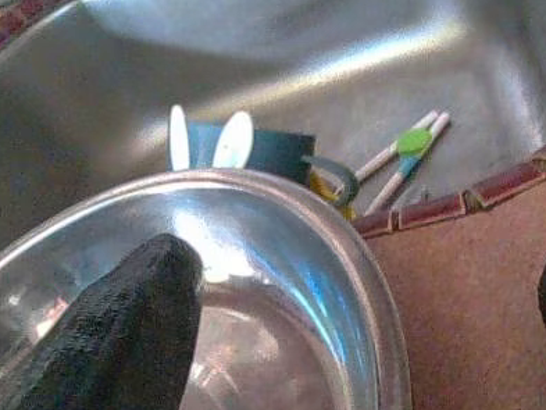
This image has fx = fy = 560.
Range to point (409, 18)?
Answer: 17.2 inches
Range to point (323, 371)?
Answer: 5.1 inches
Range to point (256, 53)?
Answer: 18.8 inches
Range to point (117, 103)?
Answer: 19.9 inches
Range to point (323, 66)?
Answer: 18.6 inches
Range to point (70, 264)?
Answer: 6.8 inches
